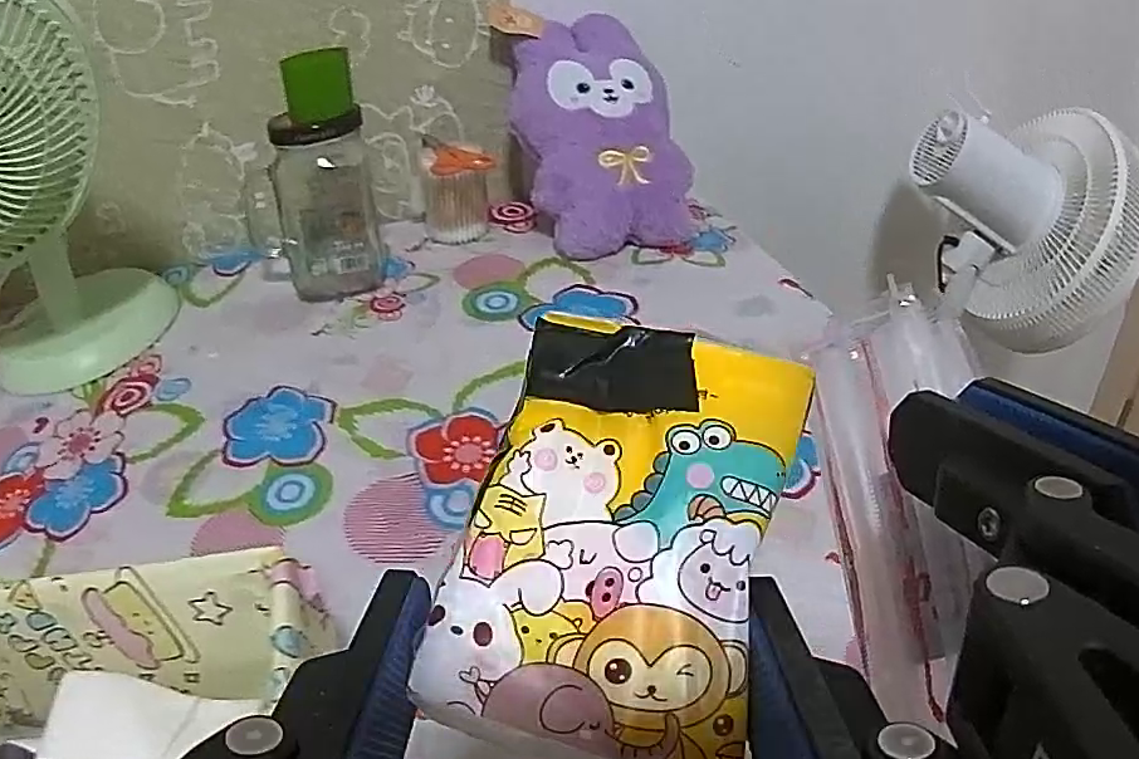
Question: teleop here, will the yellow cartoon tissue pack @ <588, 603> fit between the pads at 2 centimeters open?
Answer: nope

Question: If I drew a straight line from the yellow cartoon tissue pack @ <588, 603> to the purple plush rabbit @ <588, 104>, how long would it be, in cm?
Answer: approx. 55.3 centimeters

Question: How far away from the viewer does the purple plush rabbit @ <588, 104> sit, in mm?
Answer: approx. 597 millimeters

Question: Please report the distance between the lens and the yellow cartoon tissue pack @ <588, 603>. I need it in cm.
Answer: approx. 11.0 centimeters

